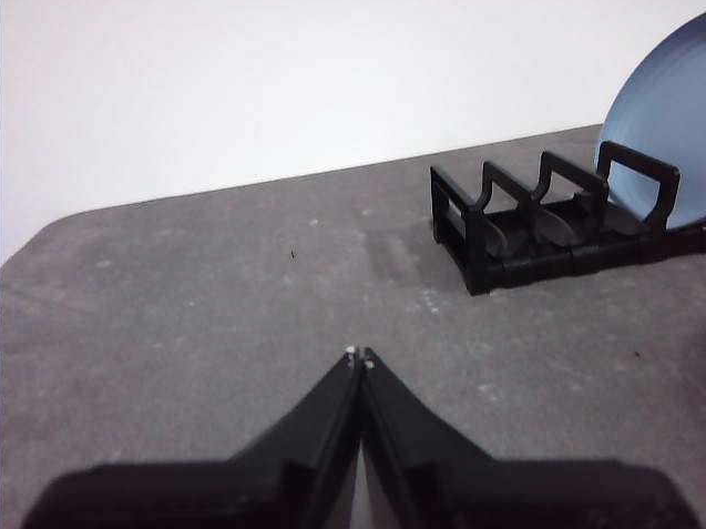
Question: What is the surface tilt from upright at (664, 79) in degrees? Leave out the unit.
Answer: 22

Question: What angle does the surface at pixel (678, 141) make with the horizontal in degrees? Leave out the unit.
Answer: 59

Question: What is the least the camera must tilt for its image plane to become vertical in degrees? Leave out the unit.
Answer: 28

